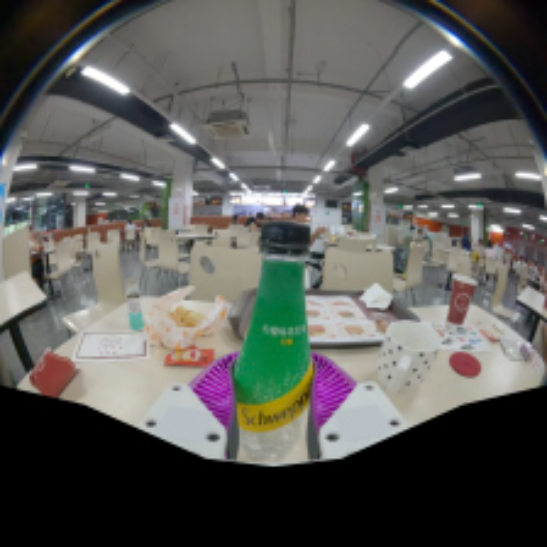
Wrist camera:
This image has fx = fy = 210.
Question: Point to a white patterned cup.
Answer: (409, 360)

Question: Where along the depth axis is the dark cap, counting from the camera in centimetres? A rough figure will do.
Answer: 9 centimeters.

Question: I want to know how far point (330, 347) is from the food container @ (181, 318). Use centimetres. A rough figure will do.
Answer: 28 centimeters.

